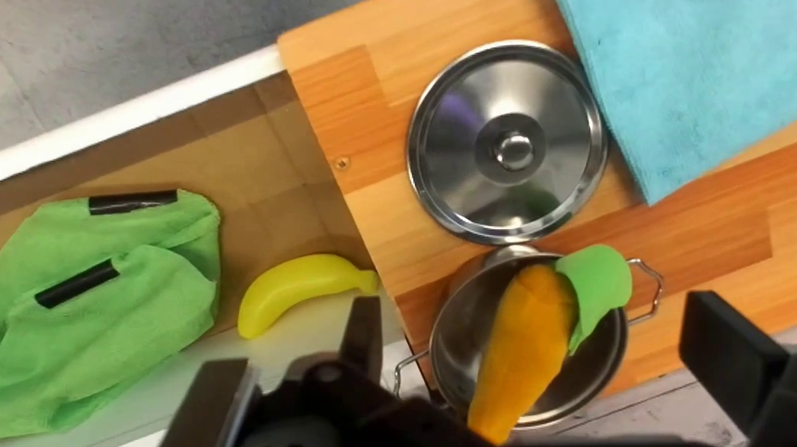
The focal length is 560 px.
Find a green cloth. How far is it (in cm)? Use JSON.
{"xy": [128, 314], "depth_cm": 32.6}
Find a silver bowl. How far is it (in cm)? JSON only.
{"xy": [595, 367], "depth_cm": 28.4}
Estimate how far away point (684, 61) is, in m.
0.252
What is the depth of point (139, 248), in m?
0.339
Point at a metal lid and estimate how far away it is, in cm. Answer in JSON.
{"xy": [512, 123], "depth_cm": 26.2}
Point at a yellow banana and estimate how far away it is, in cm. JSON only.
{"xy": [299, 286], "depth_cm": 36.7}
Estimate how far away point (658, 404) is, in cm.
29.7
